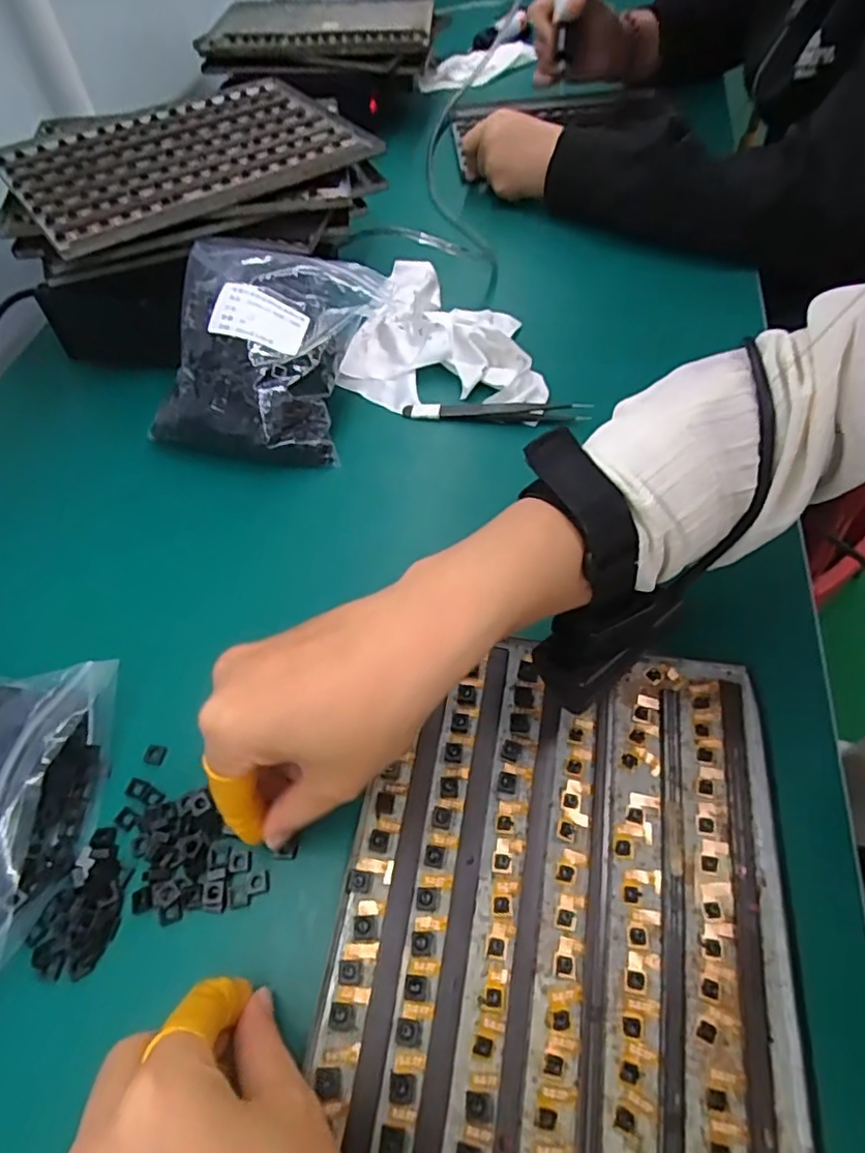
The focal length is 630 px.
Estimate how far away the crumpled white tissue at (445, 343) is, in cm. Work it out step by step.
Edges: (337, 385), (547, 385)
Real size ~ 16.3 cm
Apparent size = 547 - 337 = 210 px
Depth = focal length * real size / apparent size = 630 * 16.3 / 210 = 48.9 cm
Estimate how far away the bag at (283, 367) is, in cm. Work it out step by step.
Edges: (294, 253), (249, 461)
Real size ~ 14.8 cm
Apparent size = sqrt((294 - 249)**2 + (461 - 253)**2) = 213 px
Depth = focal length * real size / apparent size = 630 * 14.8 / 213 = 43.8 cm
